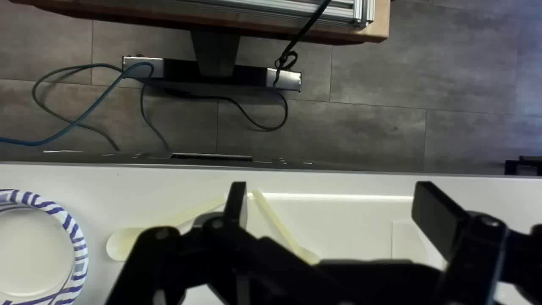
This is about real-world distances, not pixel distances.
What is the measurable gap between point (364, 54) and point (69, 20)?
115.3cm

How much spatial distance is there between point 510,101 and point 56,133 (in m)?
1.941

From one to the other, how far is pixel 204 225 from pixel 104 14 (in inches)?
20.93

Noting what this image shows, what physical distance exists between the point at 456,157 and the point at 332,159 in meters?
0.594

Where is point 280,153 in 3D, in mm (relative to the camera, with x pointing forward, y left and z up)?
(1299, -30, 3)

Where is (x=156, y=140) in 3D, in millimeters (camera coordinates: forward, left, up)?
(1210, 456, 56)

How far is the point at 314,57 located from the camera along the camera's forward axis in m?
1.299

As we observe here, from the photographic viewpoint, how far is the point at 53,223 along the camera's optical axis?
351 mm

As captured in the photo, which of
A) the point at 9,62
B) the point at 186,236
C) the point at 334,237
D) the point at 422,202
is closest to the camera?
the point at 186,236

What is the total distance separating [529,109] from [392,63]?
2.412ft

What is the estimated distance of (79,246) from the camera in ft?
1.070

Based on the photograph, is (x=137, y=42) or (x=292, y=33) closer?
(x=292, y=33)

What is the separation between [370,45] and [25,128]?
4.540ft

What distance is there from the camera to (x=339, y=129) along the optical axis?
4.381ft

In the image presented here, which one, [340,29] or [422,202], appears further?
[340,29]

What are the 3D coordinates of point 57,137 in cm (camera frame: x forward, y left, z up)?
(113.4, 78.6, 6.5)

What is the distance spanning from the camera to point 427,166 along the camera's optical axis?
140.7 centimetres

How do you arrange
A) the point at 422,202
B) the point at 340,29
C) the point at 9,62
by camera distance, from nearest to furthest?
the point at 422,202 → the point at 340,29 → the point at 9,62

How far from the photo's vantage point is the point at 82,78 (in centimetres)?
114.7

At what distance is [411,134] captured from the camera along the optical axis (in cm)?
138.7

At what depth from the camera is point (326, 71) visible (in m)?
1.311

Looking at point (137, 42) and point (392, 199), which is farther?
point (137, 42)

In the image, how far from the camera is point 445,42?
1394mm
